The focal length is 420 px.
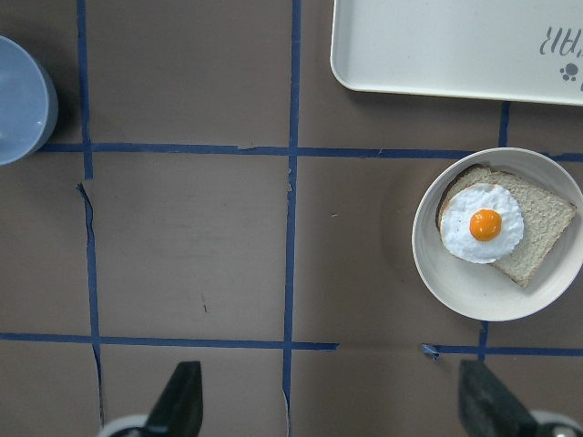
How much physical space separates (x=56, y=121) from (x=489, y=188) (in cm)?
49.0

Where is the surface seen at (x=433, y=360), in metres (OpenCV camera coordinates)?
(0.173, 0.174, 0.526)

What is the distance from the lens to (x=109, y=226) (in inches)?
19.95

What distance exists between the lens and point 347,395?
534mm

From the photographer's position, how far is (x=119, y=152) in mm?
494

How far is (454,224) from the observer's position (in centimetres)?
47.5

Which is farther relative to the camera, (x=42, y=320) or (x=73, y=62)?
(x=42, y=320)

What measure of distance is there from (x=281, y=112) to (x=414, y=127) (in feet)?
0.50

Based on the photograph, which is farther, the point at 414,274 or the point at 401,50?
the point at 414,274

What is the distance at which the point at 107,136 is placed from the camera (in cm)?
49.1

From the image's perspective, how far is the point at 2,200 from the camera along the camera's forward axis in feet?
1.65

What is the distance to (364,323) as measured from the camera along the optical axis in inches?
20.49

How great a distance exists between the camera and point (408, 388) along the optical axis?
0.53 meters

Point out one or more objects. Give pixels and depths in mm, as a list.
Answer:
- blue bowl (18,99): 474 mm

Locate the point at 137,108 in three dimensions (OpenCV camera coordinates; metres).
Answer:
(-0.180, -0.128, 0.486)

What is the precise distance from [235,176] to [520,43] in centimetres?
35.3

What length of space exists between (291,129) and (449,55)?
0.19 m
